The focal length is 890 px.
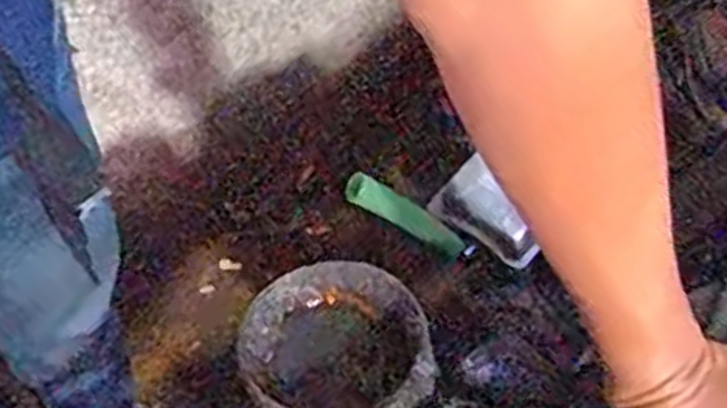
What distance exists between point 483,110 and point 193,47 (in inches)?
34.33

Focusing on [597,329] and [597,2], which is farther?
[597,329]

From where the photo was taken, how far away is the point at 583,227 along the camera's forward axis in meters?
0.347

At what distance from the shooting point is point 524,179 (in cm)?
34.3

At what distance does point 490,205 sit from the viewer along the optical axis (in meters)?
0.612

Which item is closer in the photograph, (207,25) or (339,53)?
(207,25)

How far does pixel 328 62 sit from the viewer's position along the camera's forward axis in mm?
1308

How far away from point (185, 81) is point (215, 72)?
50 millimetres

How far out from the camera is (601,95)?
1.023 ft

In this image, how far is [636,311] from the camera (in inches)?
14.44

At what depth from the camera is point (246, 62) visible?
1.240 meters

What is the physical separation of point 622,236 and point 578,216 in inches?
0.88

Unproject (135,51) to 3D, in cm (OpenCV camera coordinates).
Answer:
(-27.0, -18.1, 107.2)

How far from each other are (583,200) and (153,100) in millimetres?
893

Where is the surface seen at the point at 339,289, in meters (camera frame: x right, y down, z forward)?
(-0.016, 0.057, 0.590)

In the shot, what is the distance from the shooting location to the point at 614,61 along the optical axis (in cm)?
30.4

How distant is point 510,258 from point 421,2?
0.345m

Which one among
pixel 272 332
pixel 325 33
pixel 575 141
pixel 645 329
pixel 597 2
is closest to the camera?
pixel 597 2

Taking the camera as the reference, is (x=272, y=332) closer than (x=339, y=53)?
Yes

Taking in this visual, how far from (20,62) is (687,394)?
370 mm

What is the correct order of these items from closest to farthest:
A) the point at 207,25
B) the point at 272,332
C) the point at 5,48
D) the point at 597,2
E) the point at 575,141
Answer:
the point at 597,2 < the point at 575,141 < the point at 5,48 < the point at 272,332 < the point at 207,25

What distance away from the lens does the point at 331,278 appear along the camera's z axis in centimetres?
59.5

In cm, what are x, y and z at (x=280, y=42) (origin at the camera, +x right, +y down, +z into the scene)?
(-11.7, -22.8, 126.2)
